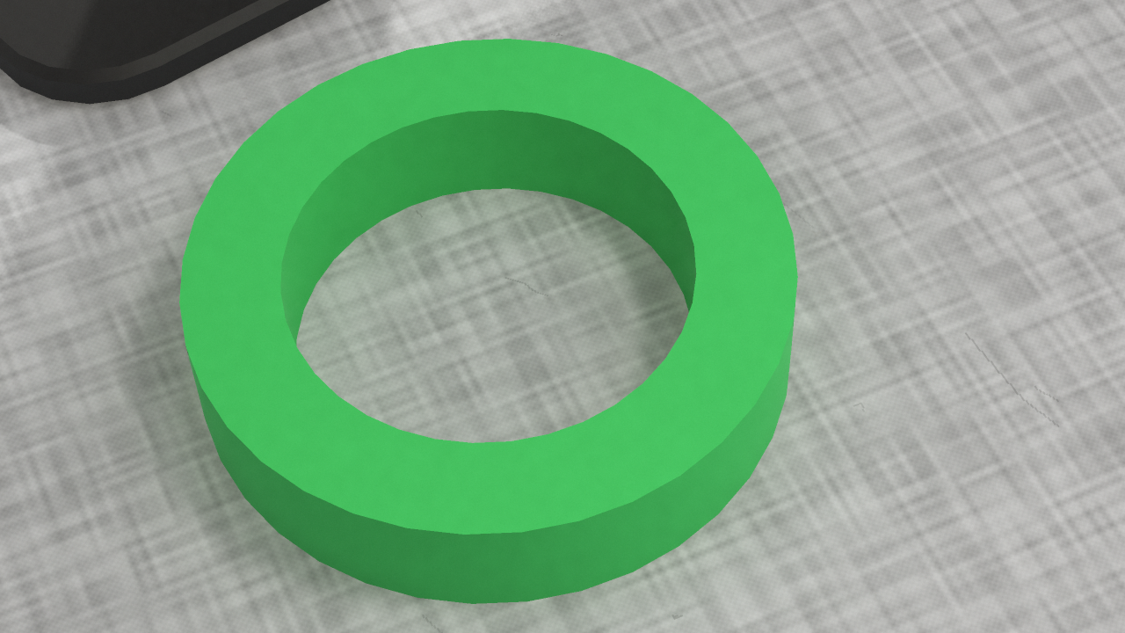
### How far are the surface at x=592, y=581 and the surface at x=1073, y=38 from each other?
164 millimetres

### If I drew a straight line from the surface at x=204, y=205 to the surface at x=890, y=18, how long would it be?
153 millimetres

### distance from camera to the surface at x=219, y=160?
488 millimetres

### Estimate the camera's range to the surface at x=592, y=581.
427 millimetres

